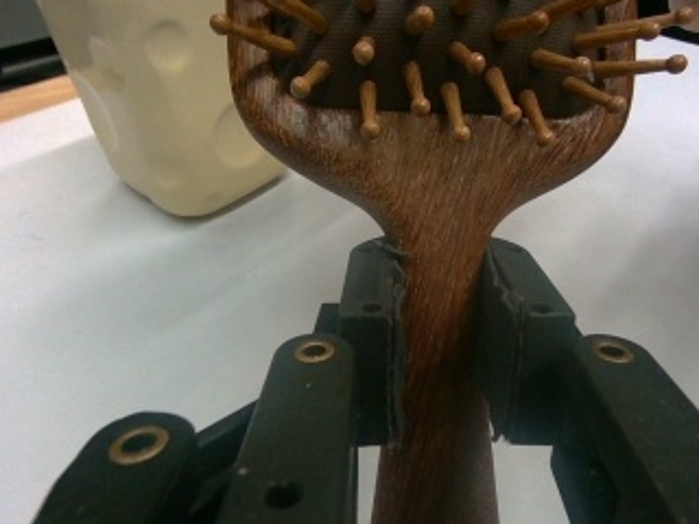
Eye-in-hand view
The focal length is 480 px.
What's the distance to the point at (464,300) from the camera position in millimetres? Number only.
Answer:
85
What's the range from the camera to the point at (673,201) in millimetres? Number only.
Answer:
258
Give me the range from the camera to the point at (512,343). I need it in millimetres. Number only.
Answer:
70
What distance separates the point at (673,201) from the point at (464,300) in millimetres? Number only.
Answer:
244
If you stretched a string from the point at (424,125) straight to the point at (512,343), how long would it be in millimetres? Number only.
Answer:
38
